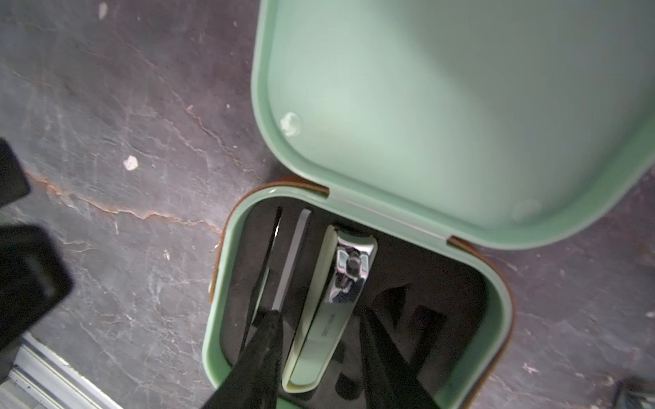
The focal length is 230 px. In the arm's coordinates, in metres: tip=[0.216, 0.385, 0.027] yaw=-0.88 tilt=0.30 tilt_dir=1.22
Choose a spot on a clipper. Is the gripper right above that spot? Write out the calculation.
Clipper: pixel (350, 261)
Going straight down, the gripper lands at: (325, 321)
Gap right in the image ≈ 0.009 m
Gap up in the image ≈ 0.027 m
Image right, in the arm's axes = (cos(yaw), sin(yaw)) = (cos(-0.88), sin(-0.88)) = (0.637, -0.771)
Image up, in the arm's axes = (-sin(yaw), cos(yaw)) = (0.771, 0.637)
Move = gap right × image right + gap up × image up = 0.009 × (0.637, -0.771) + 0.027 × (0.771, 0.637) = (0.027, 0.010) m
Goal = tip + move = (0.216, 0.385) + (0.027, 0.010) = (0.243, 0.395) m
Distance to move = √(0.027² + 0.010²) = 0.029 m
Lined up (within 0.02 m)? 0.029 ≥ 0.02, so no
